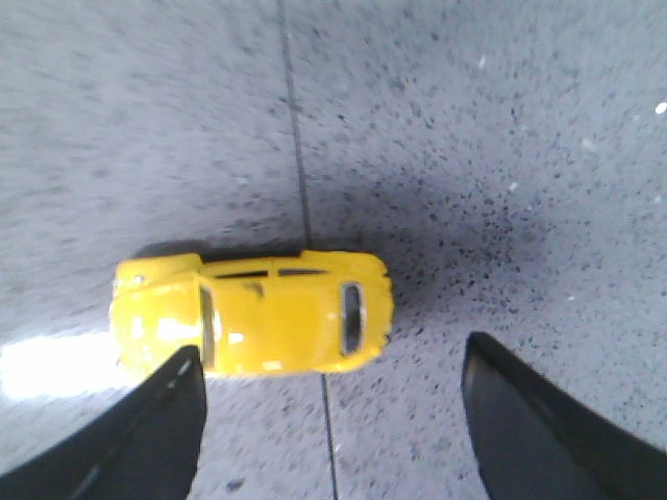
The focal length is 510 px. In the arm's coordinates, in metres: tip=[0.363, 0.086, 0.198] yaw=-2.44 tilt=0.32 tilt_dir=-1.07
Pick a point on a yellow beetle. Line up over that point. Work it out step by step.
Yellow beetle: pixel (311, 311)
Going straight down, the gripper lands at: (331, 328)
Gap right in the picture ≈ -0.007 m
Gap up in the picture ≈ 0.006 m
Picture right, in the arm's axes = (cos(yaw), sin(yaw)) = (cos(-2.44), sin(-2.44)) = (-0.764, -0.645)
Picture up, in the arm's axes = (-sin(yaw), cos(yaw)) = (0.645, -0.764)
Move = gap right × picture right + gap up × picture up = -0.007 × (-0.764, -0.645) + 0.006 × (0.645, -0.764) = (0.009, 0.000) m
New position = tip + move = (0.363, 0.086) + (0.009, 0.000) = (0.372, 0.086) m
Length of the move = √(0.009² + 0.000²) = 0.009 m
Lined up to begin with (within 0.02 m)? 0.009 < 0.02, so yes
